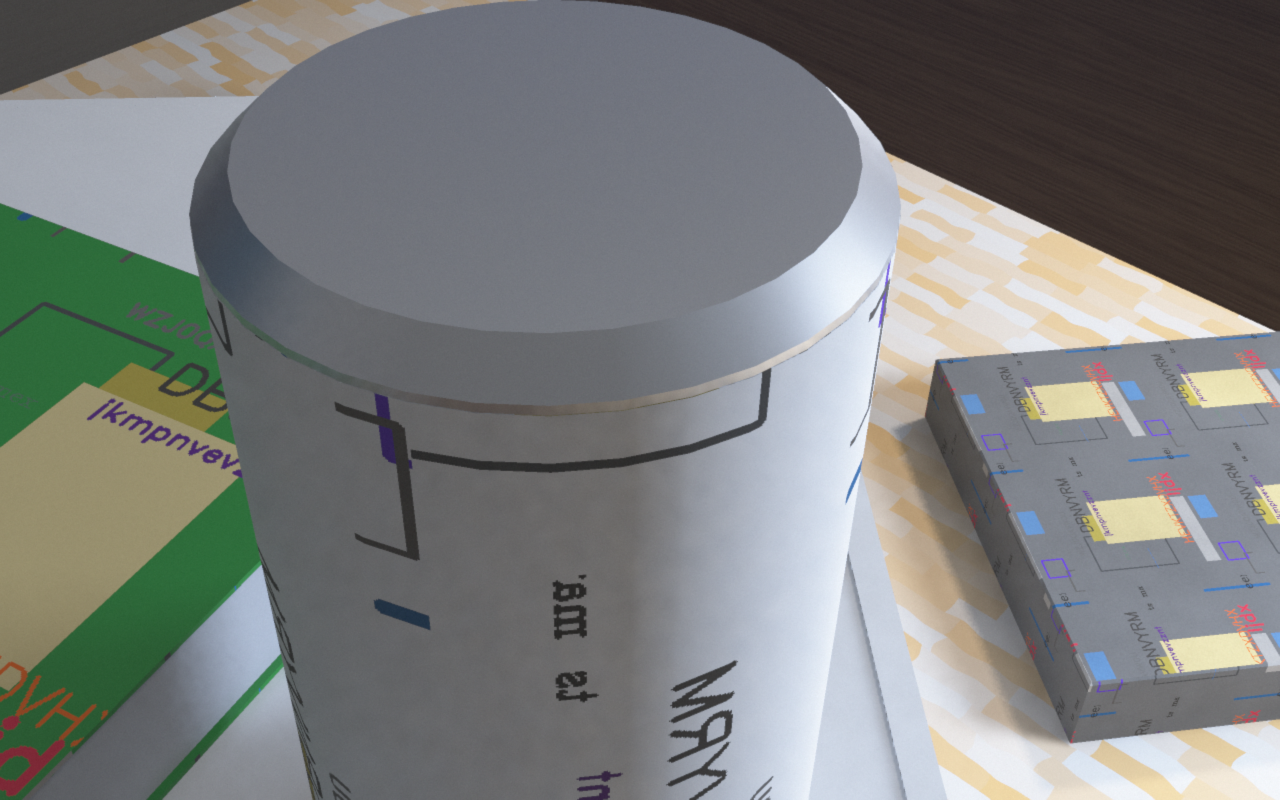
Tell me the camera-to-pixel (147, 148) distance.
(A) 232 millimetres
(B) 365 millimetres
B
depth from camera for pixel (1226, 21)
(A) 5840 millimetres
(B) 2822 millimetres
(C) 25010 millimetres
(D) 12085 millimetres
B
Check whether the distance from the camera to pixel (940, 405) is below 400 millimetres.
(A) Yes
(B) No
B
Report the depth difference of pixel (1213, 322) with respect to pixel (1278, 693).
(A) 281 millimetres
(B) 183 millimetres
B
